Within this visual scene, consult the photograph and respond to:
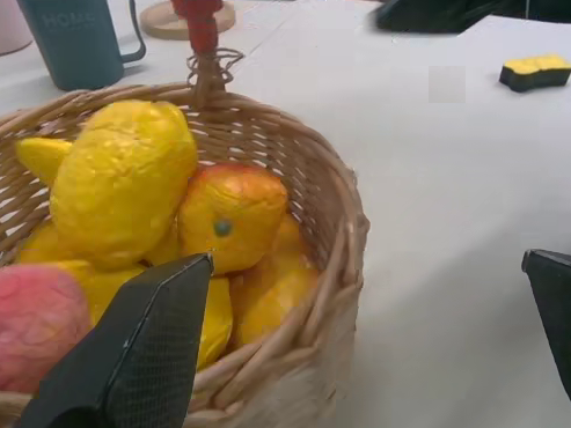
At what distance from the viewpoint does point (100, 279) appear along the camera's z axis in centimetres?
21.7

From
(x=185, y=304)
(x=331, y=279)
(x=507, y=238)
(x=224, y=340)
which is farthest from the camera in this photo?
(x=507, y=238)

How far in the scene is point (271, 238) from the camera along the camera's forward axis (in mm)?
237

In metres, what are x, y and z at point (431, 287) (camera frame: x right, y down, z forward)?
(0.095, 0.048, 0.289)

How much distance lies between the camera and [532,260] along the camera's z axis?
0.097 m

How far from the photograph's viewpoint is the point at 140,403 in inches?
2.53

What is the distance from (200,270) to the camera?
9.8 centimetres

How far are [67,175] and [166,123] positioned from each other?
0.160ft

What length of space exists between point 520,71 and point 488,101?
0.046m

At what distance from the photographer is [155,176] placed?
0.693ft

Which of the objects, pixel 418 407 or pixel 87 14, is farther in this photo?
pixel 87 14

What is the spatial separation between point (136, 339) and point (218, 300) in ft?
0.531

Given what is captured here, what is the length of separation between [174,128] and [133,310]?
0.159m

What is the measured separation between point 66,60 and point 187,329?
0.505m

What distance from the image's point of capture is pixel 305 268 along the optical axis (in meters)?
0.237

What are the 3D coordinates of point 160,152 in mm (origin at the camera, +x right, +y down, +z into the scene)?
(-56, -28, 211)

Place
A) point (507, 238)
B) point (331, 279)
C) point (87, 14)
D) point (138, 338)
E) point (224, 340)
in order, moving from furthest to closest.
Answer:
point (87, 14) > point (507, 238) > point (224, 340) > point (331, 279) > point (138, 338)

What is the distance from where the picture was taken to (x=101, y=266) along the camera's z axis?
21.7 cm

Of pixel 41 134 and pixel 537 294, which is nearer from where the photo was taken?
pixel 537 294

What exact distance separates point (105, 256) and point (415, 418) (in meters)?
0.170

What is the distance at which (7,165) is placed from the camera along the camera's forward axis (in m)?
0.254

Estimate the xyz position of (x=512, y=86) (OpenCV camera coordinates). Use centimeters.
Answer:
(25.1, -14.2, 49.3)

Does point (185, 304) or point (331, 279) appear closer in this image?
point (185, 304)
